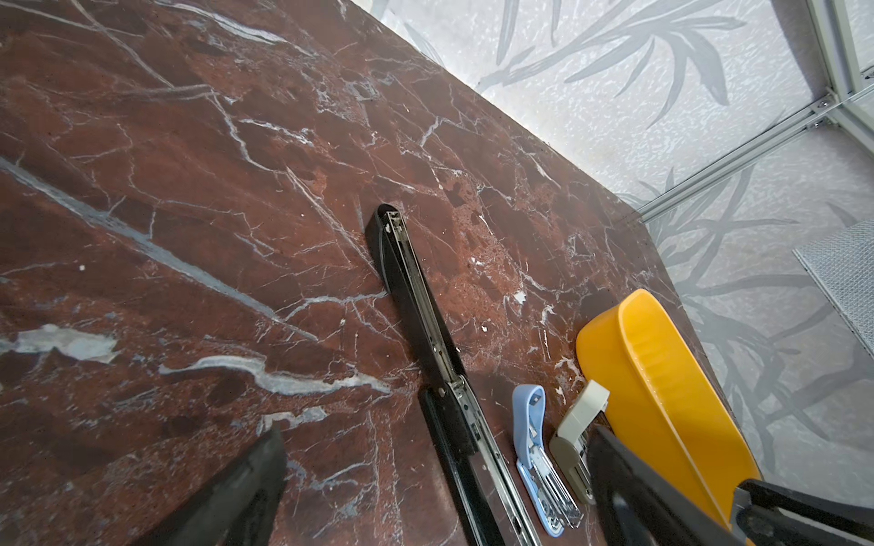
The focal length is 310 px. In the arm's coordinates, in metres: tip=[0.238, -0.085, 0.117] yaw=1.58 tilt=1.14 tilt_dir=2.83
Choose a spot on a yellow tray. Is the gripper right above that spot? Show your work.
Yellow tray: pixel (666, 387)
Spot straight below the gripper: (319, 467)
Error right in the picture ≈ 0.432 m
Error up in the picture ≈ 0.089 m
Picture right, in the arm's axes = (cos(yaw), sin(yaw)) = (cos(1.58), sin(1.58)) = (-0.009, 1.000)
Picture up, in the arm's axes = (-sin(yaw), cos(yaw)) = (-1.000, -0.009)
Move = error right * picture right + error up * picture up = 0.432 * (-0.009, 1.000) + 0.089 * (-1.000, -0.009) = (-0.093, 0.431) m
Goal = tip + move = (0.238, -0.085) + (-0.093, 0.431) = (0.145, 0.346) m
Distance to move = sqrt((-0.093)^2 + 0.431^2) = 0.441 m
Lined up (within 0.02 m)? 0.441 >= 0.02, so no
